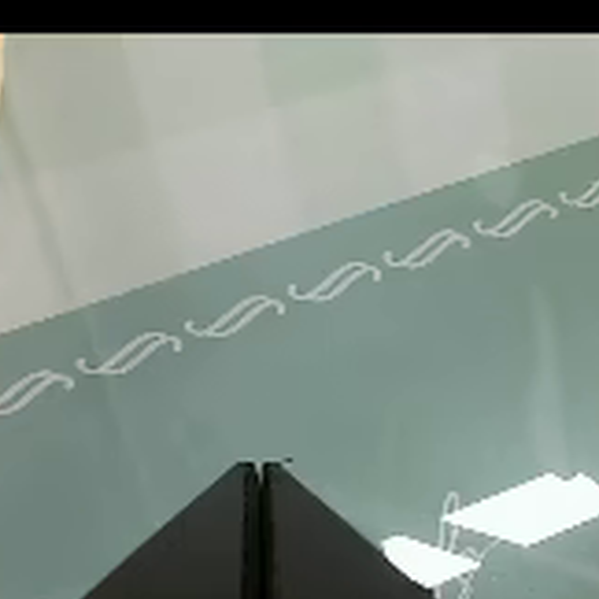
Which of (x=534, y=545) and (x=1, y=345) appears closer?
(x=1, y=345)

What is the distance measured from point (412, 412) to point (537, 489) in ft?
0.213

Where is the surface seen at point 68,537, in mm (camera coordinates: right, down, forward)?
(-71, 73, 267)

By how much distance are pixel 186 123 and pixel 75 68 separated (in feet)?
0.113

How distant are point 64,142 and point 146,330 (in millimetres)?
59

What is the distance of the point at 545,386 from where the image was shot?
1.069 ft

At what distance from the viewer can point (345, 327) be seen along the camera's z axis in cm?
29.2

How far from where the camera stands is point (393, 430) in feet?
1.000

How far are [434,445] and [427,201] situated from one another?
0.085 metres

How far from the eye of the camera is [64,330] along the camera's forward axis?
0.848 feet

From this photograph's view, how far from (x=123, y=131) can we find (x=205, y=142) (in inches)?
0.95

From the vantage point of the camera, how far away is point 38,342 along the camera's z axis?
25.6 cm

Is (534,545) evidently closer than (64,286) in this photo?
No

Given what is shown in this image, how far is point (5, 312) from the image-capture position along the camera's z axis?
0.251m

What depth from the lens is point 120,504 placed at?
27.2 cm

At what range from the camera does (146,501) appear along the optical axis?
275 millimetres

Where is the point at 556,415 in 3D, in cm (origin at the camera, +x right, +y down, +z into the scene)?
(9.5, 4.3, 33.0)

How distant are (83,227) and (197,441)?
2.99 inches

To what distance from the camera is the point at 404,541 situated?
0.313 m

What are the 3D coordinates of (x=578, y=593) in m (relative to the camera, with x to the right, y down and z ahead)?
(0.110, 0.116, 0.346)
